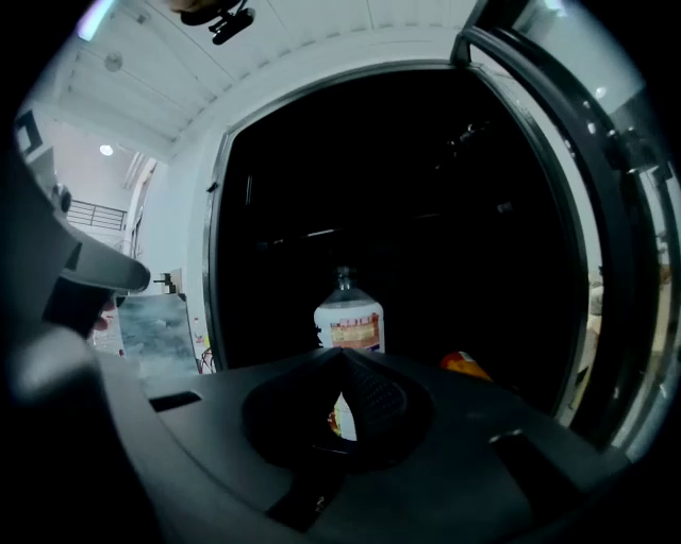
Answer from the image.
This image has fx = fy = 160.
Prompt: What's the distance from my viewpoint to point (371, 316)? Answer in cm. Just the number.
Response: 16.4

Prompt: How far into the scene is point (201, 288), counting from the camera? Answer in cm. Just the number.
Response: 110.4

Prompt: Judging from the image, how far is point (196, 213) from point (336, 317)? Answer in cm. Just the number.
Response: 166.1

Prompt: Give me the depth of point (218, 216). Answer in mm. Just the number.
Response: 157

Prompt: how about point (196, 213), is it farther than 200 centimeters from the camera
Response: no

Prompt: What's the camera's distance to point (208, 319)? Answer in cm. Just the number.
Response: 15.5

